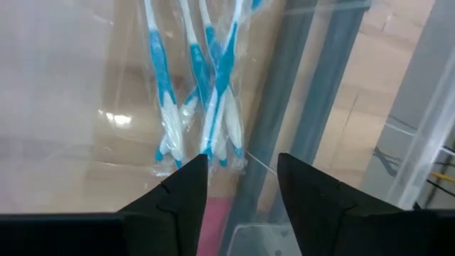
[request] fingers -> the toothbrush seen at (166, 95): lateral, vertical, depth? In cm, please.
[reply] Travel 6.0 centimetres to the left, 1.2 centimetres up and 9.1 centimetres forward.
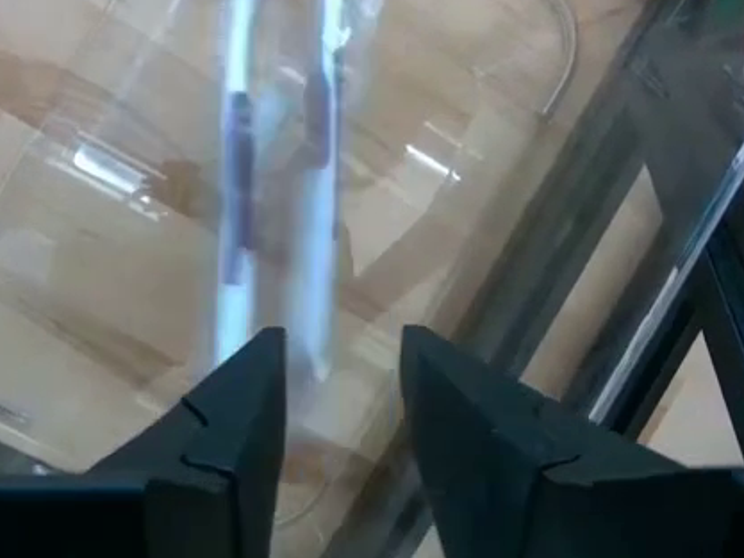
[request] fingers -> the toothbrush seen at (238, 189): lateral, vertical, depth? In cm, please.
[reply] Travel 3.0 centimetres to the left, 1.1 centimetres up and 8.5 centimetres forward.
